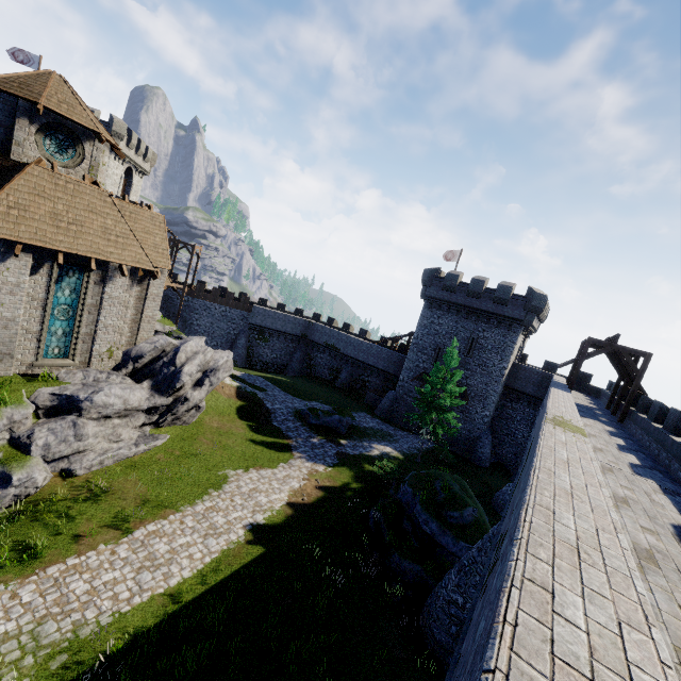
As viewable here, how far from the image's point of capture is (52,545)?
12289 millimetres

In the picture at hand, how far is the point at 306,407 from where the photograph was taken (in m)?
33.1

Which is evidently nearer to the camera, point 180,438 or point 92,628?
point 92,628

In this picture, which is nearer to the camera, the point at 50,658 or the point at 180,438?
the point at 50,658

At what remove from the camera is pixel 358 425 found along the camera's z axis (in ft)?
109

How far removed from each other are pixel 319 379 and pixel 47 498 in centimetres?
3394

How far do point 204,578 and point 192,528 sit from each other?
2506 mm

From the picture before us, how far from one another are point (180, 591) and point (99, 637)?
2.58 meters

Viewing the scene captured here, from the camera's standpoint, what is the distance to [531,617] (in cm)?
215

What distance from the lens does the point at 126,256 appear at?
671 inches

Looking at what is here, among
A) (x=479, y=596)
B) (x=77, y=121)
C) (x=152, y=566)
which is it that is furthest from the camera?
(x=77, y=121)

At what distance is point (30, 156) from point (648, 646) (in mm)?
24229

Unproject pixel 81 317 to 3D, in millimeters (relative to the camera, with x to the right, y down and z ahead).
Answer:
(-12567, -1110, 16516)

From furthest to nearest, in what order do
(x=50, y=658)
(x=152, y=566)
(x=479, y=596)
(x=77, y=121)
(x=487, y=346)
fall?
1. (x=487, y=346)
2. (x=77, y=121)
3. (x=152, y=566)
4. (x=50, y=658)
5. (x=479, y=596)

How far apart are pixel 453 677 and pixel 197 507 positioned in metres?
15.4

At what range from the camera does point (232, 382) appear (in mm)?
28828

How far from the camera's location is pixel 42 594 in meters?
10.7

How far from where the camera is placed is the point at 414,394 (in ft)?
121

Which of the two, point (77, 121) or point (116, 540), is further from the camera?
point (77, 121)

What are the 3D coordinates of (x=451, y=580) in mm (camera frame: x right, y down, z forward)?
(4327, 9337, 13250)

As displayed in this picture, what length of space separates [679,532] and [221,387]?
2613 centimetres

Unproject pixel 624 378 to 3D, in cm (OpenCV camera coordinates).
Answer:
(1939, 258, 2328)

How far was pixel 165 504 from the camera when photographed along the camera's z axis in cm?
1576
